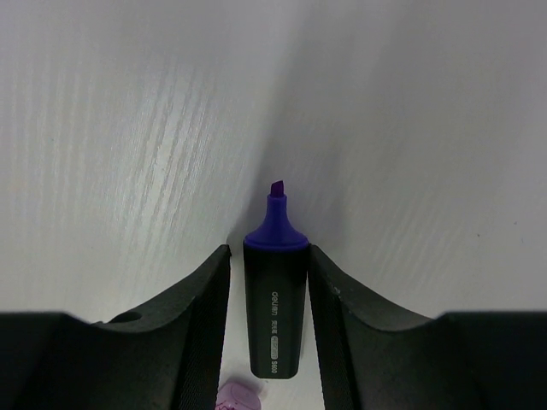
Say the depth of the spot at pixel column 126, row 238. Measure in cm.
It's 15.1 centimetres away.

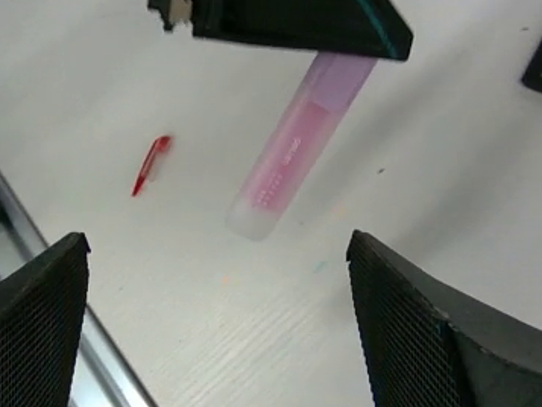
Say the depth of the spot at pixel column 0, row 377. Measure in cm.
It's 8.9 centimetres away.

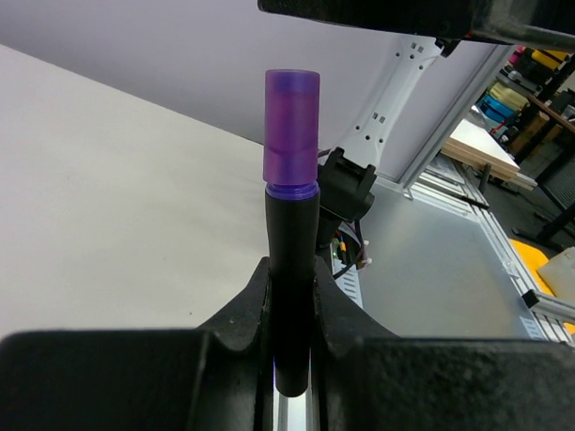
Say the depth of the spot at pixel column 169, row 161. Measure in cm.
It's 58.2 centimetres away.

